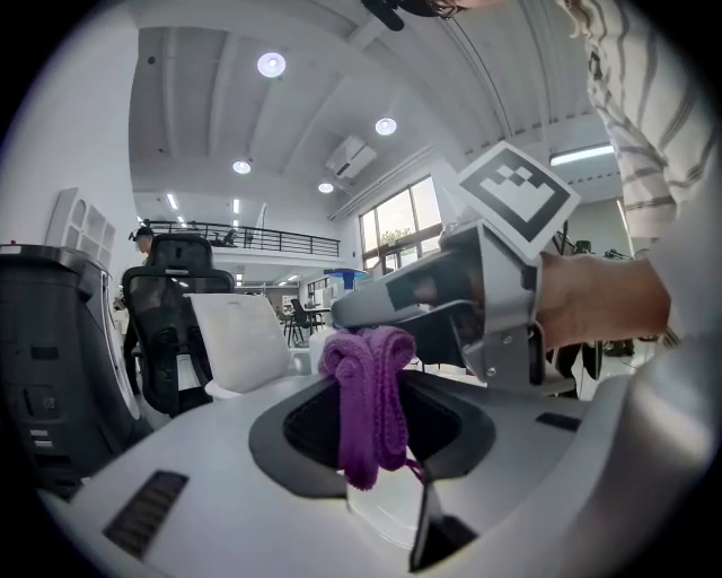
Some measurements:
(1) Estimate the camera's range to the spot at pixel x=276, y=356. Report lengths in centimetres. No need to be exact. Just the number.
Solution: 78
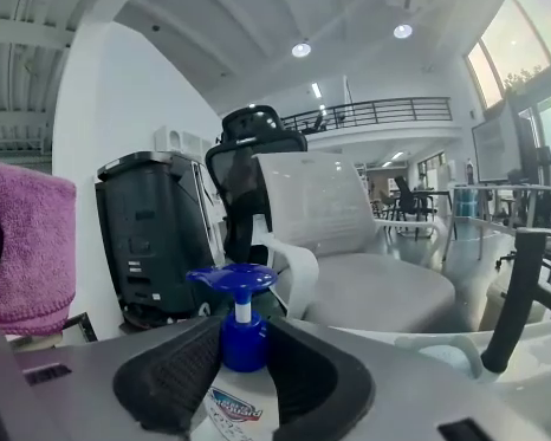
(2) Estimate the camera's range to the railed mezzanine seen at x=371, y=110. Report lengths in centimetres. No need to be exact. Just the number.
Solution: 493
